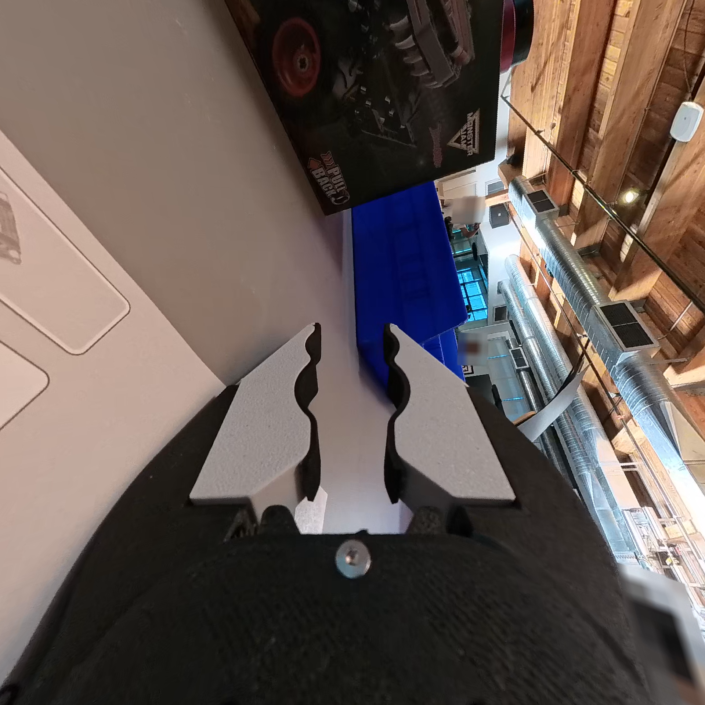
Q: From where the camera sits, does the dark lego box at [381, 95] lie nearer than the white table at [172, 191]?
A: No.
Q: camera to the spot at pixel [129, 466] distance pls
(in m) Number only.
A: 0.069
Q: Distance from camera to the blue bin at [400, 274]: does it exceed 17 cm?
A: Yes.
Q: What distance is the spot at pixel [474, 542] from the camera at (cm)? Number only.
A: 5.2
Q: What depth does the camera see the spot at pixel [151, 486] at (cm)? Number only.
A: 6.4
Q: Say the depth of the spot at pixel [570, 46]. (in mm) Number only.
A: 3787
